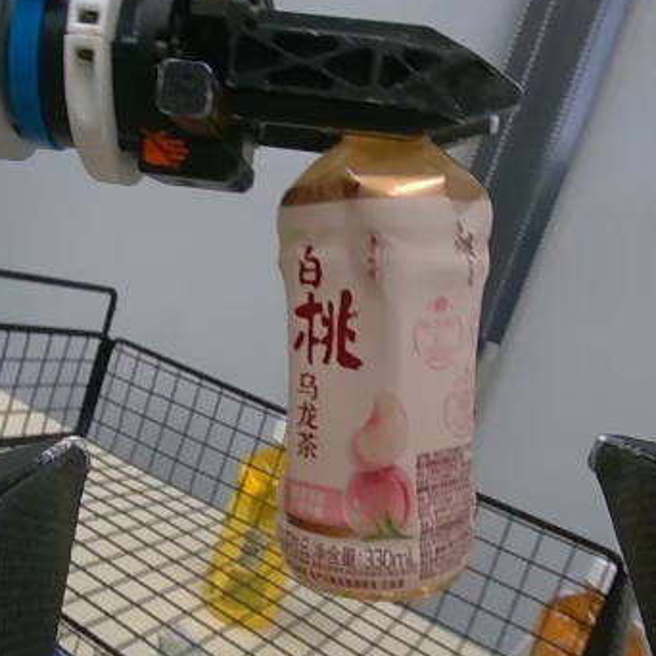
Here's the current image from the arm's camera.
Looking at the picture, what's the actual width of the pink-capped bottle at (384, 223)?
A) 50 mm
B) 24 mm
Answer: A
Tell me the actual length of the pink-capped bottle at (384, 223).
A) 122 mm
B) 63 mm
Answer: A
